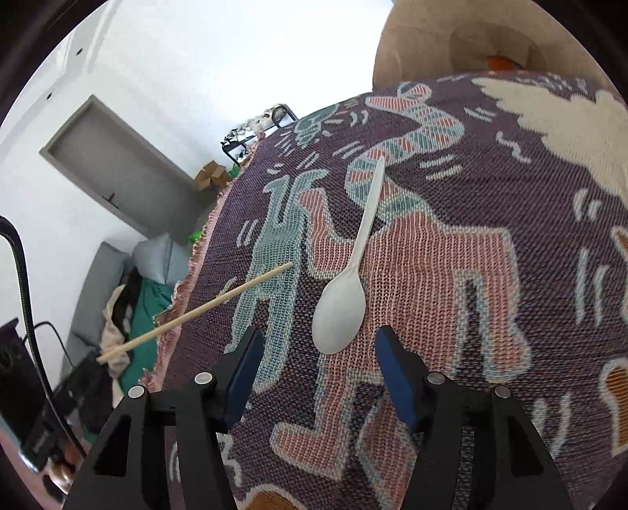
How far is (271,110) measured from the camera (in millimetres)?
1417

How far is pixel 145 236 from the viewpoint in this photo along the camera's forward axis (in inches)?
73.49

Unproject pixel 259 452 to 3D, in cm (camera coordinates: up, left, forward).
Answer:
(-12.6, 4.0, 12.8)

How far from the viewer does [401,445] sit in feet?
0.304

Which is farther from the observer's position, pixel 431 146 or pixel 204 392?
pixel 431 146

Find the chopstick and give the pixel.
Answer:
(196, 314)

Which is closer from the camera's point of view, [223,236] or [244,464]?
[244,464]

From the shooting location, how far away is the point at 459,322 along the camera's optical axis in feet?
0.356

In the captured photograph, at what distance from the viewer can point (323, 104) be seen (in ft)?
4.663

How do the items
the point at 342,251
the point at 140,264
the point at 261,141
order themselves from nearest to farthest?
the point at 342,251
the point at 261,141
the point at 140,264

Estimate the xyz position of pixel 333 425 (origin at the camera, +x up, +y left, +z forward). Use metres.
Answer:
(-0.087, -0.009, 0.116)

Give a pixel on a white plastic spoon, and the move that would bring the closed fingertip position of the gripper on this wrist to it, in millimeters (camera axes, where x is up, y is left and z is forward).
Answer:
(342,310), offset (12, -14, 16)

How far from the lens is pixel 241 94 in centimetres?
141.5

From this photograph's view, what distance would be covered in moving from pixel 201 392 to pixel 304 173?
0.242 metres

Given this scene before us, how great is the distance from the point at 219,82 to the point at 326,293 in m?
1.990

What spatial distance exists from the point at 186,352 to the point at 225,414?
203 millimetres

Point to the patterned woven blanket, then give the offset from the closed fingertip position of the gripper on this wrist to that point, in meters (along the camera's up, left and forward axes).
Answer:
[491,243], offset (0.052, -0.101, -0.014)

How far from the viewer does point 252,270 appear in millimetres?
221

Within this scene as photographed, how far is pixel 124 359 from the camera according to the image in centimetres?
109.1

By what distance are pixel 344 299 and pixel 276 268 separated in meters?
0.073
